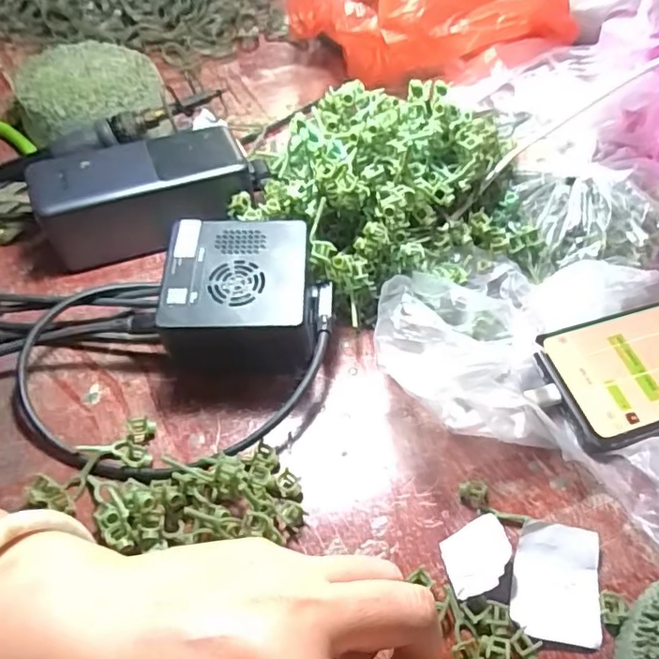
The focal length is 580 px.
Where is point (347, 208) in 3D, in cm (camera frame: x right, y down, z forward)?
(1.3, -7.0, 35.2)

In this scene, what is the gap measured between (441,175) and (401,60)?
4.78 inches

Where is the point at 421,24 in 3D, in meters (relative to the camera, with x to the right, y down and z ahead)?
(0.062, -0.195, 0.389)

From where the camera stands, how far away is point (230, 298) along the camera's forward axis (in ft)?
1.017

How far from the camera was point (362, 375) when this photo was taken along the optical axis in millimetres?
334

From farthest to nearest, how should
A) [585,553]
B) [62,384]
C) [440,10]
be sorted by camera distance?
[440,10], [62,384], [585,553]

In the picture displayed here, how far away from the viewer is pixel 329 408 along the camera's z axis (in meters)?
0.321

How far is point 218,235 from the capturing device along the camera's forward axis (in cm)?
33.4

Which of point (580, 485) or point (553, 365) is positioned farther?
point (553, 365)

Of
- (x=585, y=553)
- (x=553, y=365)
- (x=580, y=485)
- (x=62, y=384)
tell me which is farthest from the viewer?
(x=62, y=384)

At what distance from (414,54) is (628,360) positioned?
0.818 ft

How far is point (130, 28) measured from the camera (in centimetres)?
59.0

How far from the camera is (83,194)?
1.212 feet

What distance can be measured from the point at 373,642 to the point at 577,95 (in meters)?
0.386

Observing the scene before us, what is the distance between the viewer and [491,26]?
38.9 centimetres

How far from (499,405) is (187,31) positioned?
0.477 m

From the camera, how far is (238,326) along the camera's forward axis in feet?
0.984

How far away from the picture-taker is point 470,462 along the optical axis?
29.1 cm

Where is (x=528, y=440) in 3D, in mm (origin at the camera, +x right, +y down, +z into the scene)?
(107, 60, 295)

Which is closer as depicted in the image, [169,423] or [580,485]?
[580,485]

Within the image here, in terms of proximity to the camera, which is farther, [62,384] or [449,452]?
[62,384]

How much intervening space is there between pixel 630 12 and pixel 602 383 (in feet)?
0.941

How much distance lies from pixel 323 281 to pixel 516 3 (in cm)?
23.5
